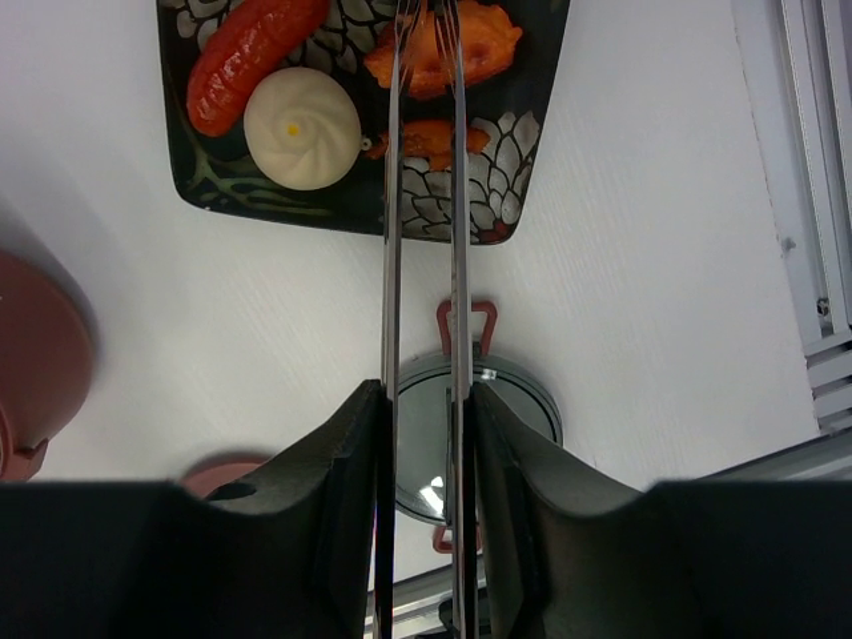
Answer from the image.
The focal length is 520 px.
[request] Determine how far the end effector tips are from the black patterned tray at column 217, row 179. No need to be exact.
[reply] approximately 0.20 m
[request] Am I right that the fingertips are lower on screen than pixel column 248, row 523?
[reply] no
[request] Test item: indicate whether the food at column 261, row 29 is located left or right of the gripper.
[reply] left
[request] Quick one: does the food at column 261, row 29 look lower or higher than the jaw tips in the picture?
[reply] higher
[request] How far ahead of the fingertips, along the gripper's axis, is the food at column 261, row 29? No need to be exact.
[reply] approximately 0.18 m
